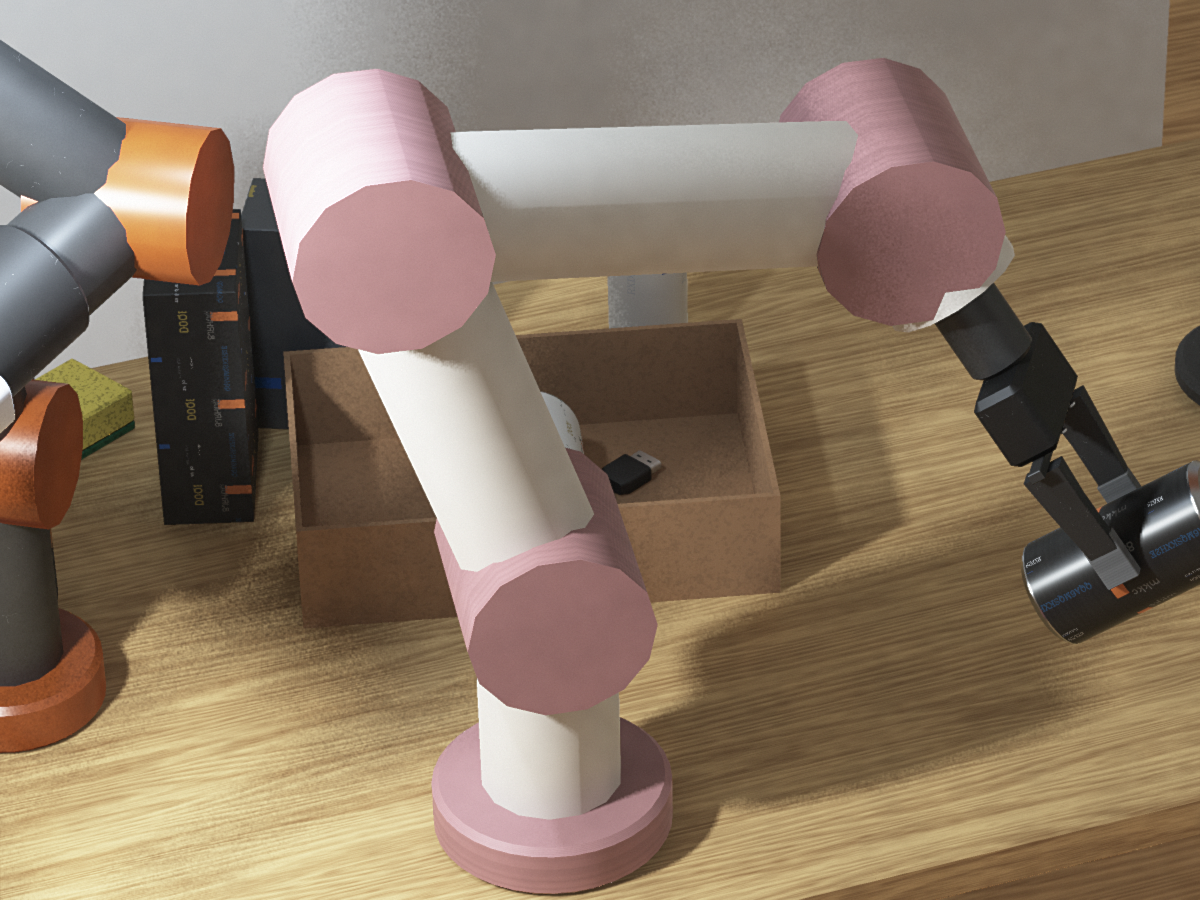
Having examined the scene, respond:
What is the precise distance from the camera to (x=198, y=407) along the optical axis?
2951 mm

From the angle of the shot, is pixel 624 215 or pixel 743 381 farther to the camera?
pixel 743 381

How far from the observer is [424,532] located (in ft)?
9.44

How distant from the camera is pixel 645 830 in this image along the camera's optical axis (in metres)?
2.70

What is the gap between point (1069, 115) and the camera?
364.5 centimetres

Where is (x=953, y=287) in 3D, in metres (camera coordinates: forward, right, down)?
(2.624, 0.199, -0.091)

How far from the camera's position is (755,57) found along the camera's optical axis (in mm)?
3516

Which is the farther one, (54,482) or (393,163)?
(54,482)

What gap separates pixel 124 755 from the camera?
2811 mm

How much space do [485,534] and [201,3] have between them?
34.14 inches

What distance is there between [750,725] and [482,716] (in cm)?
20.7

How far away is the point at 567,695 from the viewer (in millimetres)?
2625

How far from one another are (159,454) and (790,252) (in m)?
0.56

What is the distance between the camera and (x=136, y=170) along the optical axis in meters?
2.50

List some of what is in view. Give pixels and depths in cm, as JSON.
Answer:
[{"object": "plug", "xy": [631, 472], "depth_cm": 301.4}]

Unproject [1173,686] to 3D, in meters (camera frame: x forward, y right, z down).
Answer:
(2.842, 0.350, 0.144)

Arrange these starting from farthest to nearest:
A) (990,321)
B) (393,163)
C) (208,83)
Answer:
1. (208,83)
2. (990,321)
3. (393,163)

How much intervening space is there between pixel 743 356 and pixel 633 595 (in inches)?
17.74
